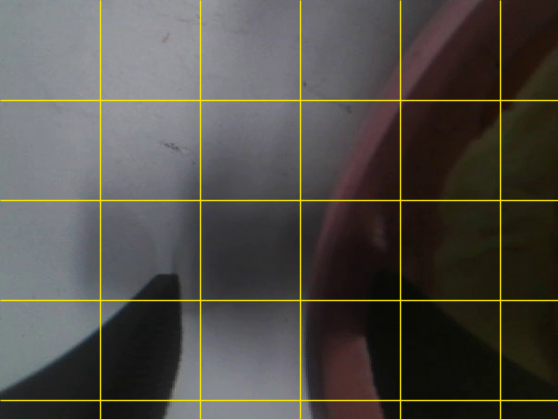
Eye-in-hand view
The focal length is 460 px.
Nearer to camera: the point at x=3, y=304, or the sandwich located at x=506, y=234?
The sandwich located at x=506, y=234 is the nearer one.
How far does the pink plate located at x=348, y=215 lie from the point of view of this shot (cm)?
Roughly 11.1 centimeters.
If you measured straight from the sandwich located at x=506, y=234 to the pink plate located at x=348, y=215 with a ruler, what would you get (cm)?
Around 3.6 centimeters, point to point.
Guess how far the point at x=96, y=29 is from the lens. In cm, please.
I'd estimate 10.6 centimeters.
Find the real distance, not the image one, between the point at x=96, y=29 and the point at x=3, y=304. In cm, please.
Looks like 8.3 centimeters.
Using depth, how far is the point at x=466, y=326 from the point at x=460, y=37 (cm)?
The distance is about 6.7 centimeters.
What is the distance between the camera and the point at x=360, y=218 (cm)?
Close to 11.0 centimeters.
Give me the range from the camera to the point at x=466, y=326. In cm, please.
Roughly 11.5 centimeters from the viewpoint.
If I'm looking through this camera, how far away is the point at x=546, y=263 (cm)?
Roughly 10.7 centimeters from the viewpoint.
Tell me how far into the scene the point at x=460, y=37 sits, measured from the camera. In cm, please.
About 9.6 centimeters.
